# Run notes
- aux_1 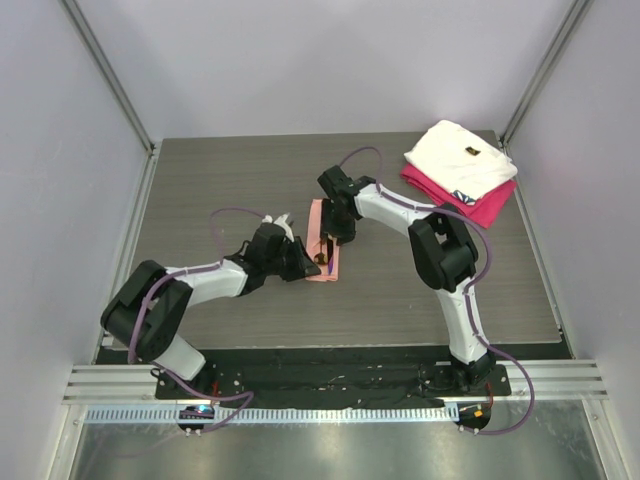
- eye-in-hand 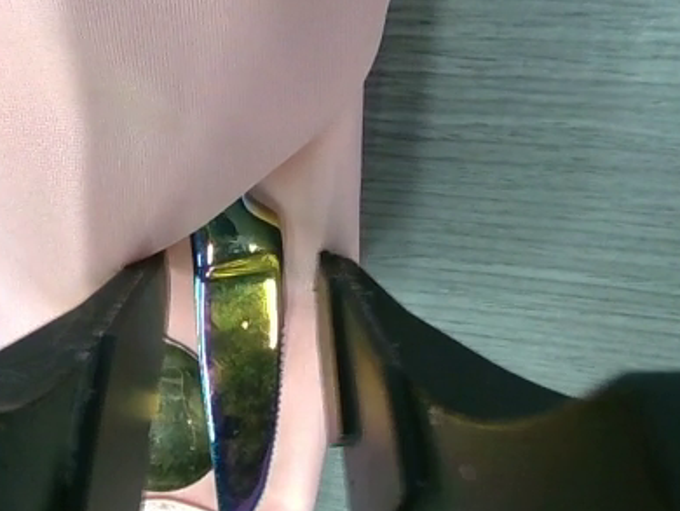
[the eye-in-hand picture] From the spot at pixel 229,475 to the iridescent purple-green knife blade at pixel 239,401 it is 2.1 cm.
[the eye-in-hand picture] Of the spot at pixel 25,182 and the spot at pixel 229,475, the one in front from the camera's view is the spot at pixel 25,182.
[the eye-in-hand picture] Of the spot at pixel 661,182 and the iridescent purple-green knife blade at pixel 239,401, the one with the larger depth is the iridescent purple-green knife blade at pixel 239,401.
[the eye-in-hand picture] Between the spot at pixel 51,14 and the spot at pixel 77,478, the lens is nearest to the spot at pixel 77,478.
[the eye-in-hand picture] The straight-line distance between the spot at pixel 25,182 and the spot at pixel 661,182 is 12.3 cm.
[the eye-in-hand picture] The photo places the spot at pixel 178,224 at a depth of 13.6 cm.
